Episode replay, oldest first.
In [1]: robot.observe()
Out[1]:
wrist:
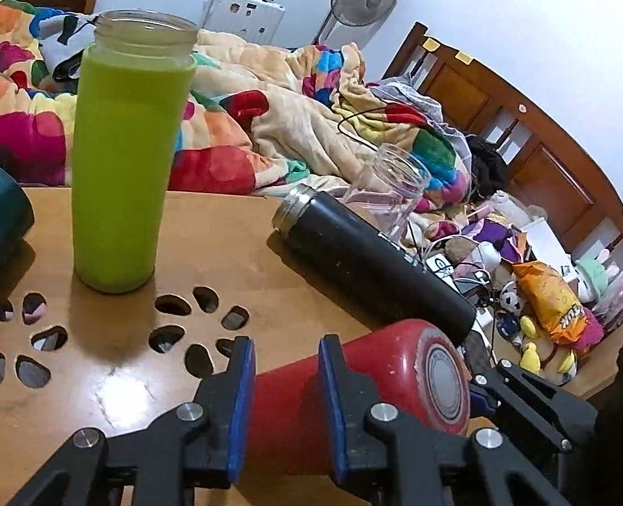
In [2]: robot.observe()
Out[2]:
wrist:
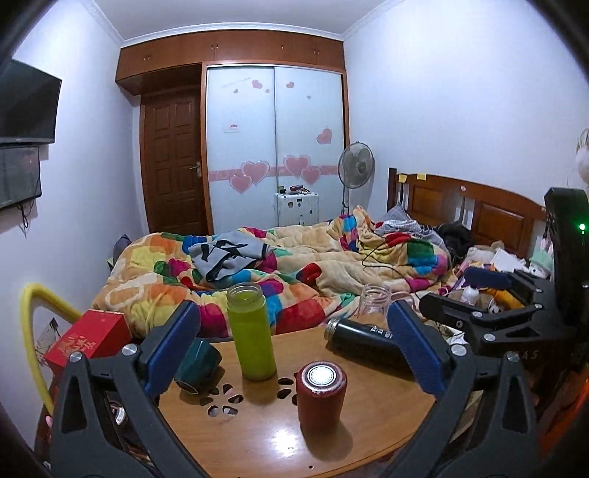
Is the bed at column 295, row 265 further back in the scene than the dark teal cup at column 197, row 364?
yes

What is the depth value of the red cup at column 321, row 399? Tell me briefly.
Its depth is about 0.201 meters.

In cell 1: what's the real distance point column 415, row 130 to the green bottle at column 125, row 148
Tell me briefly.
Around 0.796 meters, point to point.

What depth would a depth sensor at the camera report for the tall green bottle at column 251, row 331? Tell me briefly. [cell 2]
It's about 0.315 meters away.

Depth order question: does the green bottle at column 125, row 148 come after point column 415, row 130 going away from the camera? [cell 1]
no

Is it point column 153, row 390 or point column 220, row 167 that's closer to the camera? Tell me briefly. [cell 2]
Point column 153, row 390 is nearer the lens.

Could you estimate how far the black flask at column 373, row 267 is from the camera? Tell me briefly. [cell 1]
I'd estimate 0.300 meters.

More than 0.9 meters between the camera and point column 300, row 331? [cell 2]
no

